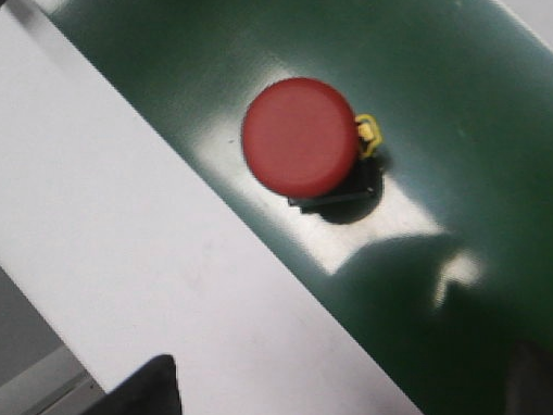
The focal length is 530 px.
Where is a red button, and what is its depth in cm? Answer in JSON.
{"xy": [299, 126], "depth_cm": 14.8}
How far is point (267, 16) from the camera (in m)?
0.219
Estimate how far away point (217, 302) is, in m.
0.289
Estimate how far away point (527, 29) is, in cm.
21.1
